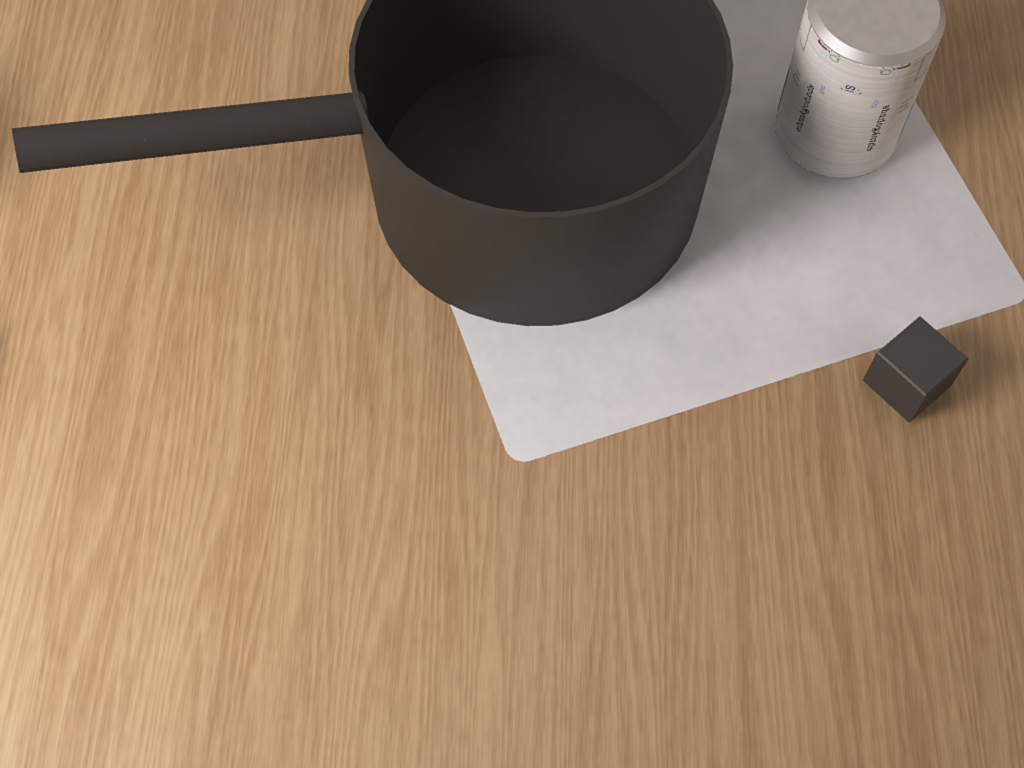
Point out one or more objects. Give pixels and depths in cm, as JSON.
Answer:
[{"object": "can", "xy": [855, 81], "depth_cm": 73.1}]

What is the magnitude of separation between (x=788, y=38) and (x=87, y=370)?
1.552ft

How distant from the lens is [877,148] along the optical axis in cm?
78.6

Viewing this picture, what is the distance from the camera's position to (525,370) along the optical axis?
0.755 metres

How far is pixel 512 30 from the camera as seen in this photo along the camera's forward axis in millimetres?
828

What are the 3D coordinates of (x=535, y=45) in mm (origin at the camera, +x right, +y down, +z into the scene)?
(15, -209, 841)

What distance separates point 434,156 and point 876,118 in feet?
0.840

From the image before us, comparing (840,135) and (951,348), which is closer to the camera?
(951,348)

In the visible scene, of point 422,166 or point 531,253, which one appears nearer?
point 531,253

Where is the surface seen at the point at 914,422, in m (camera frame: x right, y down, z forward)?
(0.219, 0.021, 0.742)

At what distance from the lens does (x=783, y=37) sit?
2.824ft

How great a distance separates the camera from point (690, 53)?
769mm

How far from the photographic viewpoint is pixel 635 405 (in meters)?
0.746

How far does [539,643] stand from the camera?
68.7 cm

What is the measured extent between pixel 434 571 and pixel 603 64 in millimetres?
339

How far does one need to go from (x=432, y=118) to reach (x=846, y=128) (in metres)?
0.245

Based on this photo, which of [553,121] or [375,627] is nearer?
[375,627]

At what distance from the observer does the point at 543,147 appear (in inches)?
32.20
